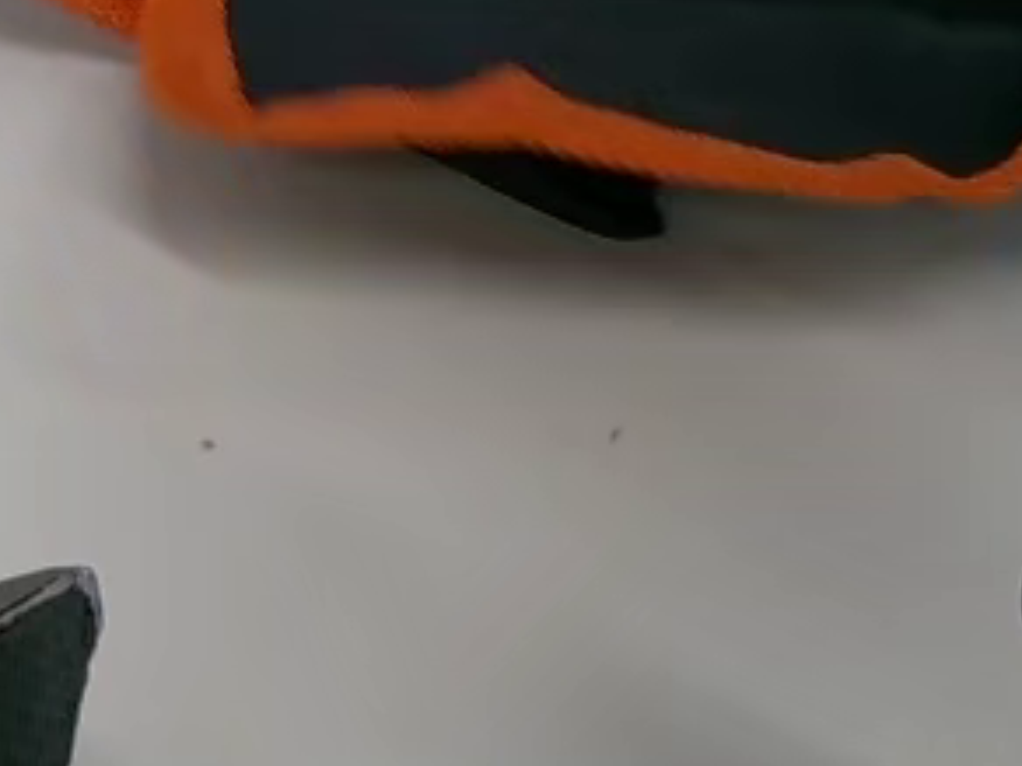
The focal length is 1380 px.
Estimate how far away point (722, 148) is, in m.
0.15
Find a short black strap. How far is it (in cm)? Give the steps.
Pixel: (537, 190)
Edge pixels: (443, 165), (661, 216)
Apparent span = √((661 − 443)² + (216 − 165)²) = 224 px
Real span ≈ 2.8 cm
Distance from the camera = focal length × real span ÷ apparent span = 1380 × 2.8 ÷ 224 = 17.2 cm
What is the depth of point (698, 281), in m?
0.17
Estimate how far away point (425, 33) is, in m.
0.15
